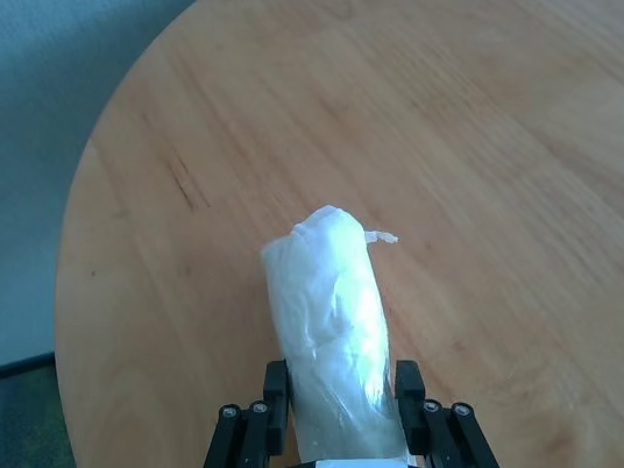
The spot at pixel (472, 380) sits 200 mm from the camera.
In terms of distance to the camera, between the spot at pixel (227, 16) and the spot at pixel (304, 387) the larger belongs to the spot at pixel (227, 16).
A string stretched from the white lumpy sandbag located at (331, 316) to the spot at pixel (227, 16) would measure 265 mm.
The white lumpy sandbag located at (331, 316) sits 167 mm from the camera.
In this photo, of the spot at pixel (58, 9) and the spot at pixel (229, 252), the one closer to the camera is the spot at pixel (229, 252).
